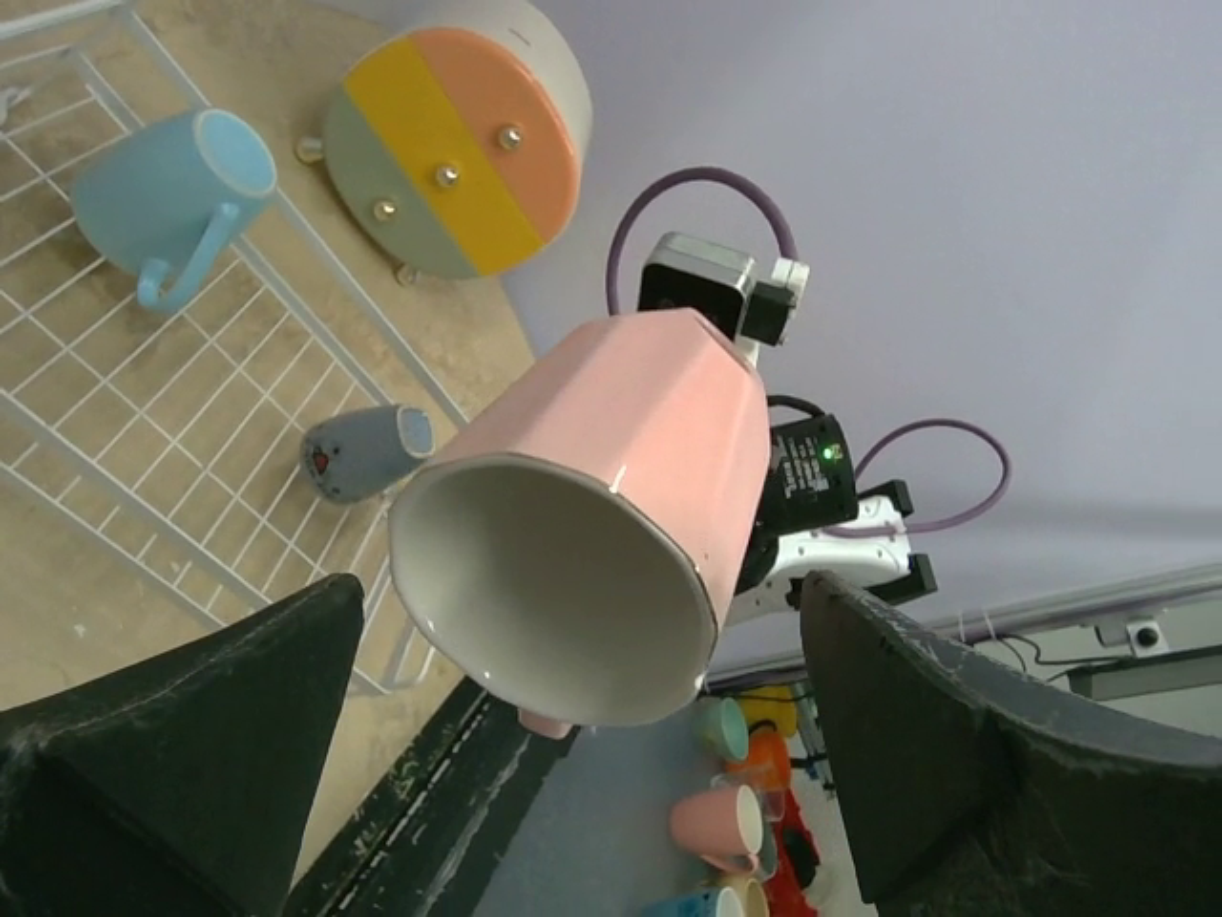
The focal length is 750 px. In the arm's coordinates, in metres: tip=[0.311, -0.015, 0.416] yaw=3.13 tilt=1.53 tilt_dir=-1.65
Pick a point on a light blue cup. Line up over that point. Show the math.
Light blue cup: pixel (180, 186)
Where the gripper would land: left of the image
Offset right in the image ≈ -0.036 m (measured in the arm's xy plane; from this camera angle, the point appears right of the landing spot)
Offset up in the image ≈ 0.330 m
Image right, in the arm's axes = (cos(yaw), sin(yaw)) = (cos(3.13), sin(3.13)) = (-1.000, 0.012)
Image up, in the arm's axes = (-sin(yaw), cos(yaw)) = (-0.012, -1.000)
Move = offset right × image right + offset up × image up = -0.036 × (-1.000, 0.012) + 0.330 × (-0.012, -1.000) = (0.032, -0.330) m
Target = tip + move = (0.311, -0.015) + (0.032, -0.330) = (0.343, -0.345) m
Distance to move = √(0.032² + (-0.330)²) = 0.332 m
Lined up already (within 0.02 m)? 0.332 ≥ 0.02, so no
